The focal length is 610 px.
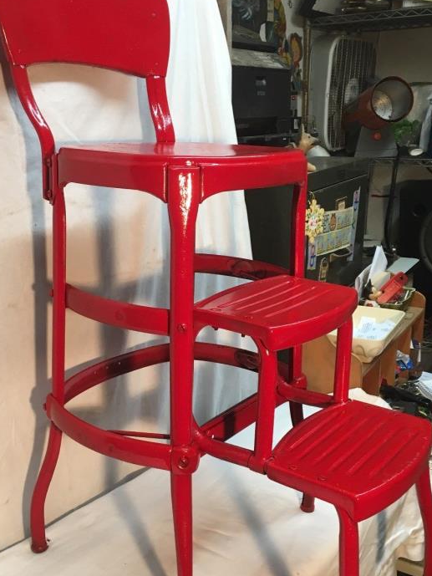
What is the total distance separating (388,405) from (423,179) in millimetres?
1600

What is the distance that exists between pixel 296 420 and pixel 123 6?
74 cm

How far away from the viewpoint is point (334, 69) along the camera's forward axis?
241 cm

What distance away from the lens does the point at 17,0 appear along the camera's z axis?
2.54 ft

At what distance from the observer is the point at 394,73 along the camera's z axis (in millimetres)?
2712

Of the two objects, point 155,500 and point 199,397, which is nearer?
point 155,500

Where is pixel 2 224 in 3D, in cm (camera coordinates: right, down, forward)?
(-32, -9, 89)

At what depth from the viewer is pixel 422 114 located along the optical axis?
2.40 metres

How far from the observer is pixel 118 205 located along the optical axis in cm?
107

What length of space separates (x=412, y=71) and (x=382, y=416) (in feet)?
7.23

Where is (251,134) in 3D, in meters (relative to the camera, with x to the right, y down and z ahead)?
(0.09, -0.41, 1.66)

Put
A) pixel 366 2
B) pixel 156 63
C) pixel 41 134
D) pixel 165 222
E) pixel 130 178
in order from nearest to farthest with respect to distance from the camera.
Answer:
pixel 130 178
pixel 41 134
pixel 156 63
pixel 165 222
pixel 366 2

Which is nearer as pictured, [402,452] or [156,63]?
[402,452]

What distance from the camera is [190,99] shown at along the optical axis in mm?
1178

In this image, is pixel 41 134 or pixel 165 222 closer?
pixel 41 134

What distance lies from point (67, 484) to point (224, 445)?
430 mm

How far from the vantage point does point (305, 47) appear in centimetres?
240

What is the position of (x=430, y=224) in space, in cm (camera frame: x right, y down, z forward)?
(79, -23, 229)

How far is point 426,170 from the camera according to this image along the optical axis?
2.69 m

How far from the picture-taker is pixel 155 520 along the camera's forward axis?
1.00 metres

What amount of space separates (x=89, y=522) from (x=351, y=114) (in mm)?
1898

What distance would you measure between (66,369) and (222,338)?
0.40 meters

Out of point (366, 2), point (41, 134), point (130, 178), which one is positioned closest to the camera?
point (130, 178)
